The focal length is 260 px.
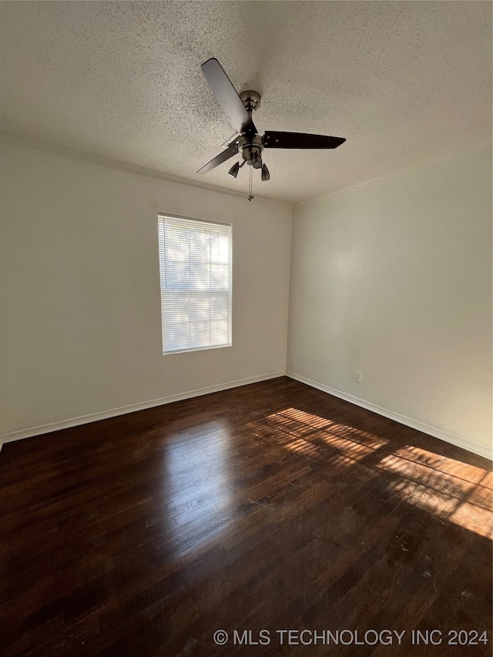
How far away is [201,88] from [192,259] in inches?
68.5

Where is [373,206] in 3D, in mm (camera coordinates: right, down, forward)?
(1373, -1319, 2830)

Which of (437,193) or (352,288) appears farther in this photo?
(352,288)

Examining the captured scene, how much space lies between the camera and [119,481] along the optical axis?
188 centimetres

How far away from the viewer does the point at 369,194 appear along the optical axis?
2.85m

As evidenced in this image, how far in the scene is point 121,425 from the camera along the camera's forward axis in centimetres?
262

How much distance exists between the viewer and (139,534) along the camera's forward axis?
1.48m

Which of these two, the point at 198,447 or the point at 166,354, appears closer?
the point at 198,447

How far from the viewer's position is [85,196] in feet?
7.98

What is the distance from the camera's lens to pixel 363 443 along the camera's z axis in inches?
93.4

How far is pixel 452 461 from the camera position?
6.99ft

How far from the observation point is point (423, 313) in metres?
2.49

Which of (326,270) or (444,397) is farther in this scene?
(326,270)

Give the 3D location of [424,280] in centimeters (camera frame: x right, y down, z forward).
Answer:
(168, -45, 246)

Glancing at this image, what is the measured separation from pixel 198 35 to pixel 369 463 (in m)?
2.87

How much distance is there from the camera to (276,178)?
2.81m

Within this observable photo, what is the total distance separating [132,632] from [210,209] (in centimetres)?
336

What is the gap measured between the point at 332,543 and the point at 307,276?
2966mm

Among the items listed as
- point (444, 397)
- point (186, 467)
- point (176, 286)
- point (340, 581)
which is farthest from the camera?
point (176, 286)

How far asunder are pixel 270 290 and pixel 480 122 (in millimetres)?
2491

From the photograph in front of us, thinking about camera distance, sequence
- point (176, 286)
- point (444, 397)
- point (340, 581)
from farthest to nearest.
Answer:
point (176, 286) → point (444, 397) → point (340, 581)

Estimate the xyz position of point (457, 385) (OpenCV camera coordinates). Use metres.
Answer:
(1.87, 0.50, 2.31)

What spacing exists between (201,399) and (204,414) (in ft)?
1.35
